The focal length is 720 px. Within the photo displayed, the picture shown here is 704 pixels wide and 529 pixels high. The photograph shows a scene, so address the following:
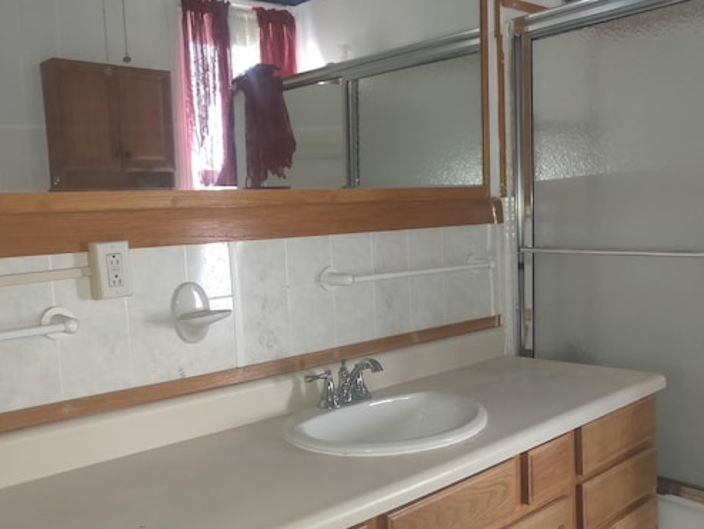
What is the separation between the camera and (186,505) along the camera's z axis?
1.10 m

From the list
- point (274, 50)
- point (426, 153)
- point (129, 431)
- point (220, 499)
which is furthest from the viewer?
point (426, 153)

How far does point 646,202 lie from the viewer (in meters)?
1.93

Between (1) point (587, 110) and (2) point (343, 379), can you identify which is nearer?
(2) point (343, 379)

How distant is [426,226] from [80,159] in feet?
3.11

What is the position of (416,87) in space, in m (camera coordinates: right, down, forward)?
(0.17, -0.47, 1.96)

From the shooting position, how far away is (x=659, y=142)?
1.89 meters

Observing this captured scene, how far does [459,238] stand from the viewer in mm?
2044

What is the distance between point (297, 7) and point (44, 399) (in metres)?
1.00

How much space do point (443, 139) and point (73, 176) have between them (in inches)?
42.6

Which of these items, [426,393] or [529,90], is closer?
[426,393]

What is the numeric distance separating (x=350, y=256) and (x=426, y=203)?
0.31 metres

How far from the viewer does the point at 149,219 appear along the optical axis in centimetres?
139

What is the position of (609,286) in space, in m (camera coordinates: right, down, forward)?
(0.72, 0.06, 2.03)

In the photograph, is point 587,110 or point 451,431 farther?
point 587,110

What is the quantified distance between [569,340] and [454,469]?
3.31 feet

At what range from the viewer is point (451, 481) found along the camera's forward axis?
126 cm

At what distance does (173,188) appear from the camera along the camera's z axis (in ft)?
4.66

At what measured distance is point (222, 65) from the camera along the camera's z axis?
4.92 ft

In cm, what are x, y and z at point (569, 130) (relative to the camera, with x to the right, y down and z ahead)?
(62, -38, 208)

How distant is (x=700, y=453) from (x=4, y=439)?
5.42 ft

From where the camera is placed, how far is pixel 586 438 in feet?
5.27

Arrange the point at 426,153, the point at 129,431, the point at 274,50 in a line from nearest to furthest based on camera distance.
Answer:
1. the point at 129,431
2. the point at 274,50
3. the point at 426,153
